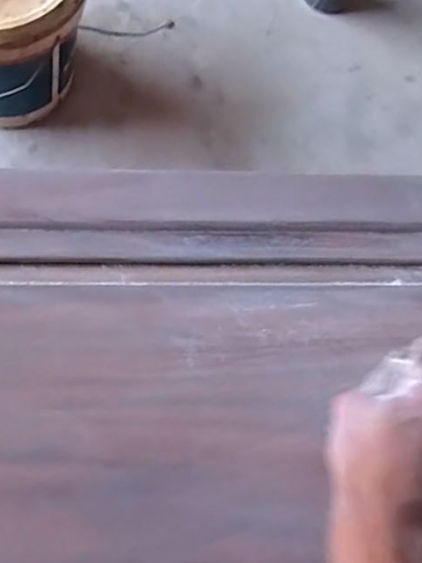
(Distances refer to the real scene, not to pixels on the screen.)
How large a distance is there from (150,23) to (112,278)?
20.37 inches

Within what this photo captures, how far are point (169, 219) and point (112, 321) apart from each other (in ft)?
0.299

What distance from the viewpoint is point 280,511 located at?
1.341 ft

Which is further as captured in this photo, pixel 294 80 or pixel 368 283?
pixel 294 80

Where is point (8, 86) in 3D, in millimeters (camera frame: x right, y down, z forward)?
(-232, -223, 609)

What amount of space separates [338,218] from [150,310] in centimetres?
16.7

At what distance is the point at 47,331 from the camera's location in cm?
40.4

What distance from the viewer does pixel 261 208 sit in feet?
1.506

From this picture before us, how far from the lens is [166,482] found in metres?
0.395

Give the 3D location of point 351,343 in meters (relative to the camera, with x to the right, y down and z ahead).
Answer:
(0.103, 0.047, 0.458)

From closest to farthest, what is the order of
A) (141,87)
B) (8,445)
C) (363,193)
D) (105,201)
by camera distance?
(8,445), (105,201), (363,193), (141,87)

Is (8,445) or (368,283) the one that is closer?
(8,445)

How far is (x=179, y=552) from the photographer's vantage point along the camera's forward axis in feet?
1.268

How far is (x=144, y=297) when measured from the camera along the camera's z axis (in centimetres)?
43.0

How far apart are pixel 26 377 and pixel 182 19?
61.5 cm

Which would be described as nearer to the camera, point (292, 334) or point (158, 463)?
point (158, 463)

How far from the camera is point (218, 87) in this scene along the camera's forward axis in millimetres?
783

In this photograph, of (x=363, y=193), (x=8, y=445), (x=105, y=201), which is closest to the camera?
(x=8, y=445)

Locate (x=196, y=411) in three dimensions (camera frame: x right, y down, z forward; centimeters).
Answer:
(-1.3, 9.4, 41.3)

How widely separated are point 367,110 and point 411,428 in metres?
0.553

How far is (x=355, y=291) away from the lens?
47.3 cm

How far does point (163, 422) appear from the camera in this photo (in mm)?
405

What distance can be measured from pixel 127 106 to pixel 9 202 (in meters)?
0.388
